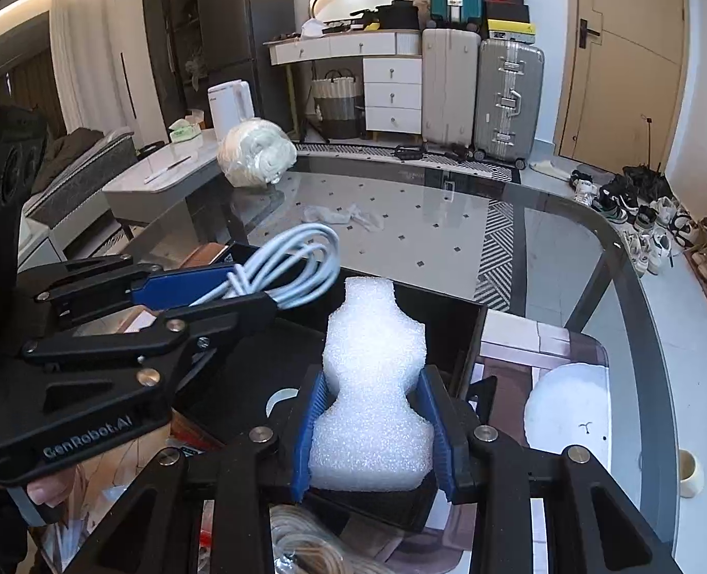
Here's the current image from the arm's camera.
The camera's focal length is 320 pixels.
(1) In the actual world, point (148,89) is how far from point (274,134), in millimetres?
Solution: Approx. 2920mm
(2) Looking at this photo, is point (148,89) farther from the camera than point (184,320)?
Solution: Yes
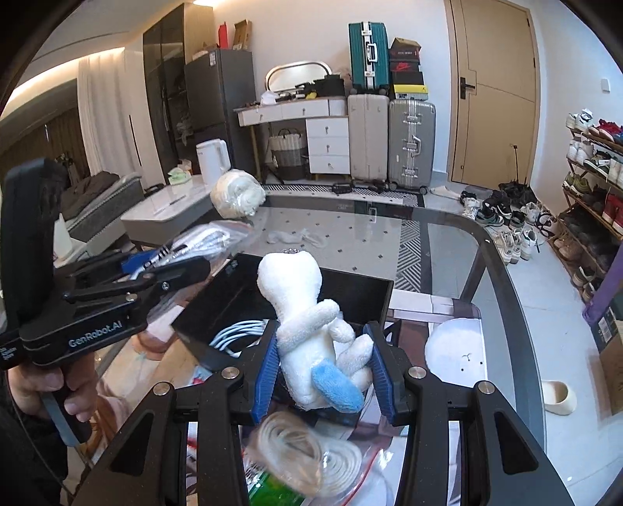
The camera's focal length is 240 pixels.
(3) In the actual world, point (399,79) is how far from point (141,240), in millimetres?
Solution: Approx. 2013mm
(4) Looking at this photo, is point (316,92) farther from the camera than point (155,122)?
Solution: No
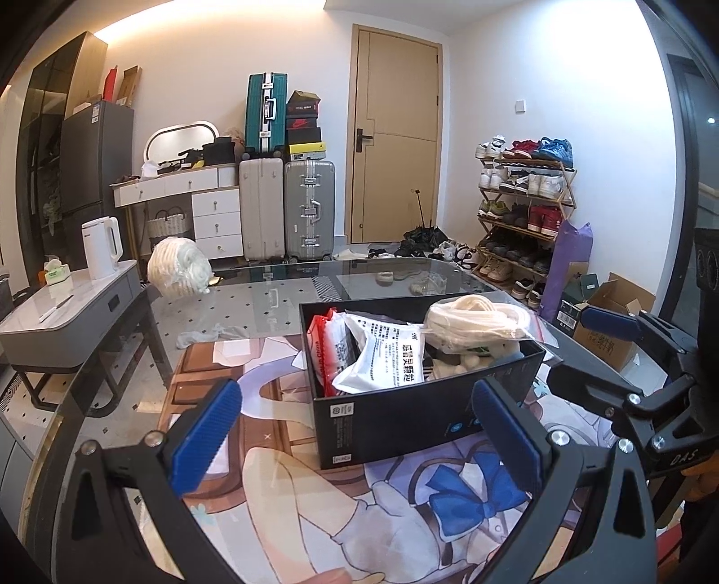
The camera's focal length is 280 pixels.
(5) In the actual world, point (124,272) is how far from point (559,290), in millimetres?
Solution: Approx. 2021mm
(6) Looking at this photo, is point (356,95) farther from the camera than point (398,213)?
Solution: No
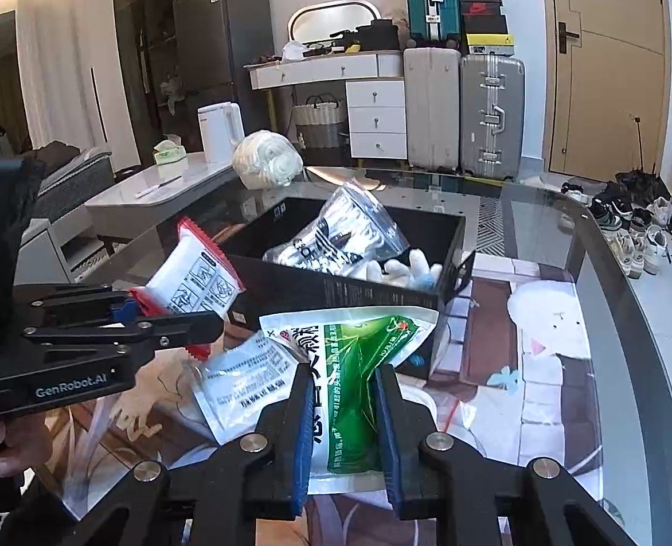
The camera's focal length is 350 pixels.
(7) In the actual world, point (604,191) is how far from point (526,386), in millimetres?
Solution: Approx. 1982mm
(8) Looking at this photo, is point (604,191) farther from the camera than point (332,138)?
Solution: No
